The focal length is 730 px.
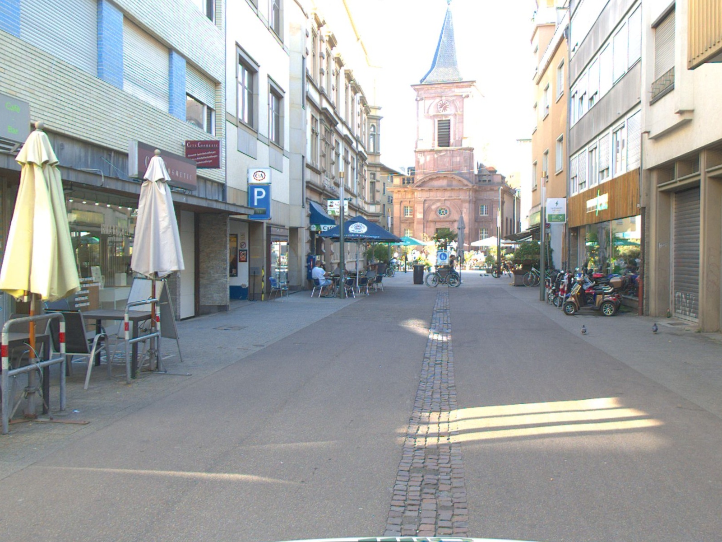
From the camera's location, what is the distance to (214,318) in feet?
60.5

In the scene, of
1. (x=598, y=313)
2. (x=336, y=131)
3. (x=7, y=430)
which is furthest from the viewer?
(x=336, y=131)

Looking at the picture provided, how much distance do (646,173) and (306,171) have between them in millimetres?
14636

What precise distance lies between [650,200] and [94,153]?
1381cm

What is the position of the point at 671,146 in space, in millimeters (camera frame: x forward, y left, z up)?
(17069, -7337, 2817)

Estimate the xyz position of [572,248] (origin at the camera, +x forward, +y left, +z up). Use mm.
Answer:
(30837, -9005, 928)

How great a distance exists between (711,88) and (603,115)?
1010cm

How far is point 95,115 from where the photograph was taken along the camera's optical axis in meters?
12.5

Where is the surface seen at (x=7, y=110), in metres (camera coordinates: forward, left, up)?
(8.75, 4.20, 1.81)

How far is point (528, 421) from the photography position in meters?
7.11

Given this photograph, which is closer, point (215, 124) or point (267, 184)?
point (215, 124)

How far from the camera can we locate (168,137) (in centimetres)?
1579

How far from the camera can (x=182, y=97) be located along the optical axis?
1684 cm

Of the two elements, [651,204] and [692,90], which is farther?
[651,204]

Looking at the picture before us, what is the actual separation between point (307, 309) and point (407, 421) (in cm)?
1460

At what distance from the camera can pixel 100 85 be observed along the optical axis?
1270 centimetres

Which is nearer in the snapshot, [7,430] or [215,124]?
[7,430]

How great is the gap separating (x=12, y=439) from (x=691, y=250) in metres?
15.6

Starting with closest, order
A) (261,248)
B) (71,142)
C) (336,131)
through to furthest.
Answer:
(71,142)
(261,248)
(336,131)

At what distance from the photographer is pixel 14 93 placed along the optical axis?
10157 mm

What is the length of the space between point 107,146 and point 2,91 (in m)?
3.10

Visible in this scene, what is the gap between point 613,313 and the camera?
773 inches

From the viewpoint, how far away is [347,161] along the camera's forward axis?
45.3 metres
